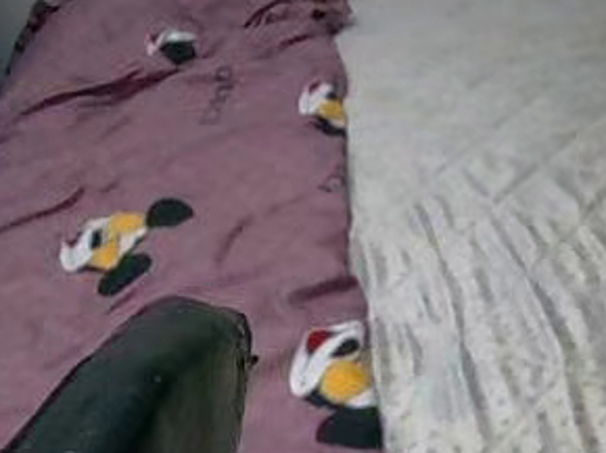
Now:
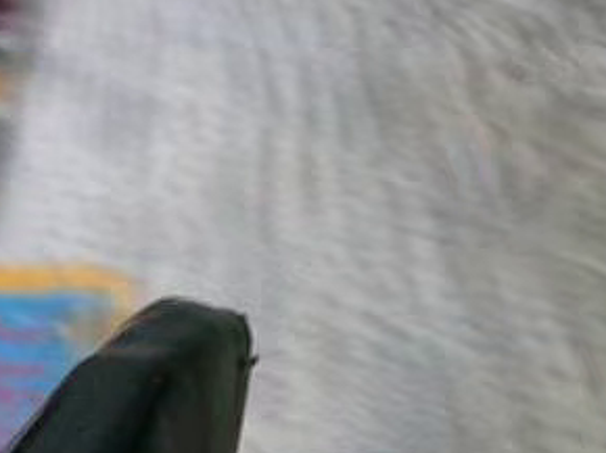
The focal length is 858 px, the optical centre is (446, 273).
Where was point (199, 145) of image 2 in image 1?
[525, 404]
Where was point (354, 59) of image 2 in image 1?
out of view
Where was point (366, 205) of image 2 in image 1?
out of view
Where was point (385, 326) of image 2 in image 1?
out of view
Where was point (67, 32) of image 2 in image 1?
[389, 302]
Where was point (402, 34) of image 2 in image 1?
out of view
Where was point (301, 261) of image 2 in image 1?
out of view
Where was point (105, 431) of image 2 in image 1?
on the gripper
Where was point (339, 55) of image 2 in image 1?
out of view
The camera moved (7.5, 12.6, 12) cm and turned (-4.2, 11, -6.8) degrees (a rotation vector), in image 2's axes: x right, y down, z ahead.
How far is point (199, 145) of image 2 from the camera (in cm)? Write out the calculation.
Match in image 1: (525, 404)
Lens distortion: small
Corrected for the turn = (525, 404) rotated by (4.2, -11, 6.8) degrees = (348, 339)
Shift in y = 339 − 145 = 194 px
Pixels from centre = 339 − 273 = 66 px
Depth = (focal length × move down − pixels from centre × move ahead) / shift = (858 × 12.6 − 66 × 12) / 194 = (10810.8 − 792) / 194 = 10018.8 / 194 = 51.6 cm
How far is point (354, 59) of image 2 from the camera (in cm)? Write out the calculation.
Match in image 1: out of view, so can't triangulate
Depth by eye ≈ 61.1 cm
